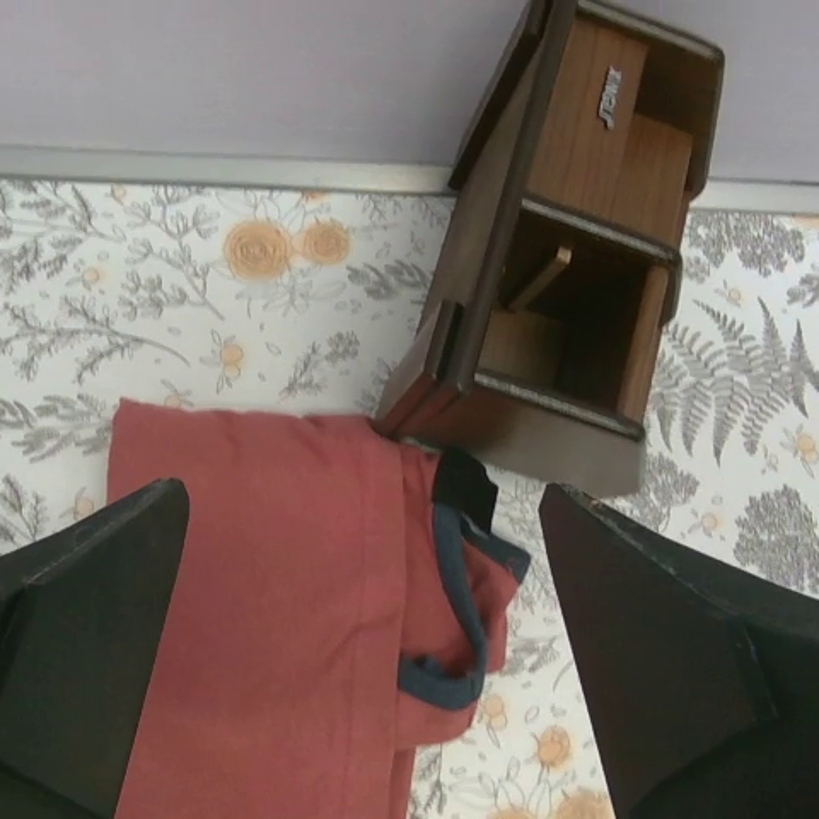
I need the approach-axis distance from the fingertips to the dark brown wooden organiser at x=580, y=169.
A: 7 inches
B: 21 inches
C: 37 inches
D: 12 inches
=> A
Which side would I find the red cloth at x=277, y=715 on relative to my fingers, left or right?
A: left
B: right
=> A
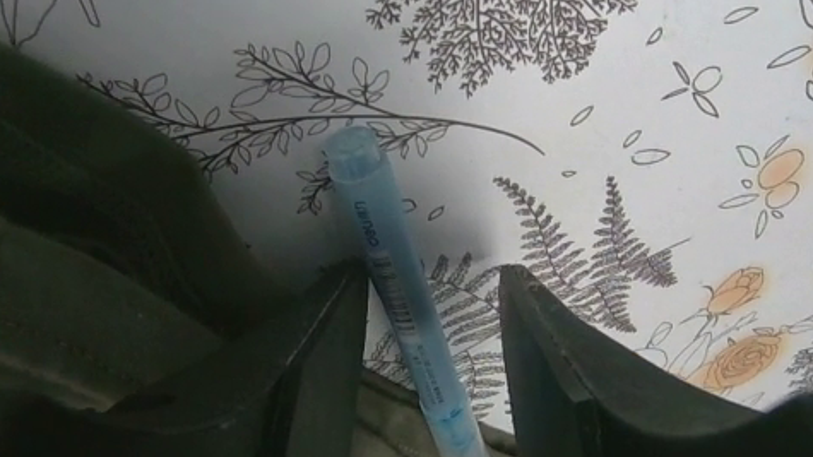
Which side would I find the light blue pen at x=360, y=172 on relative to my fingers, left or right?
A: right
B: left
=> B
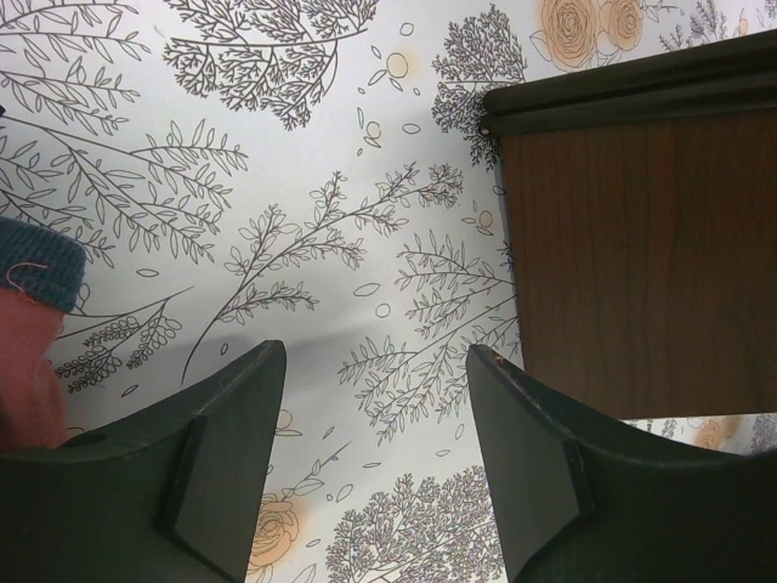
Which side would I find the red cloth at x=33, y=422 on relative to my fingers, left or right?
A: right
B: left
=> B
